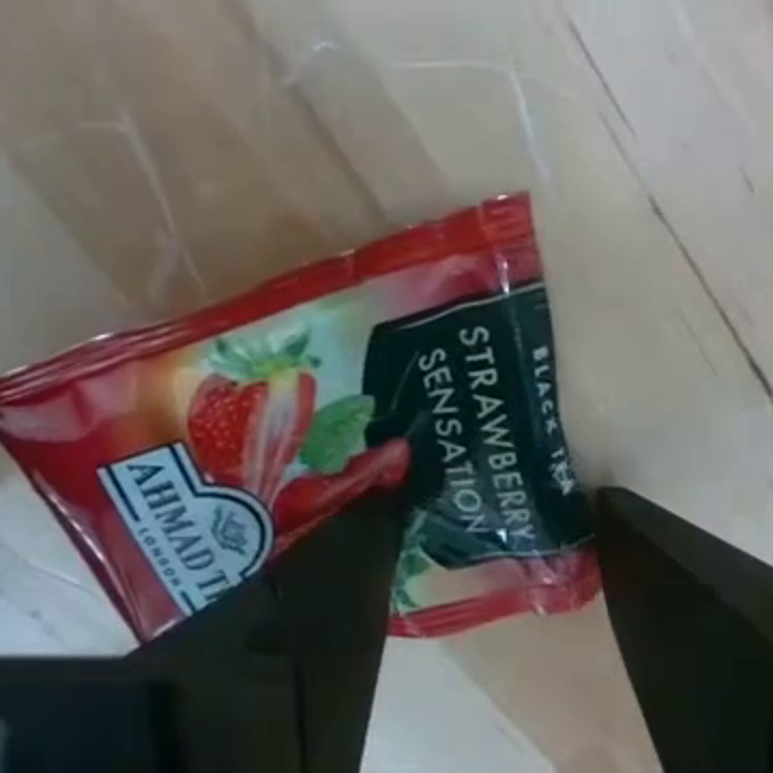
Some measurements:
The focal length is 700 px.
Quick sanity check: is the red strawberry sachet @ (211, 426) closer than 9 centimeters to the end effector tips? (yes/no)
Yes.
